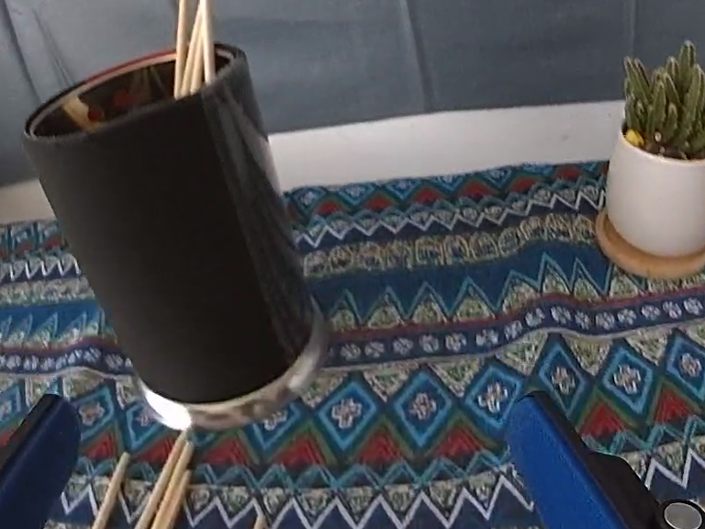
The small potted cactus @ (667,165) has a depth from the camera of 24.6 cm.
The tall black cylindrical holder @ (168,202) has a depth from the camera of 21.5 cm.
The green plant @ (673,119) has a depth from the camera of 24.9 cm.
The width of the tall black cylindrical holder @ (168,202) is 9.6 cm.
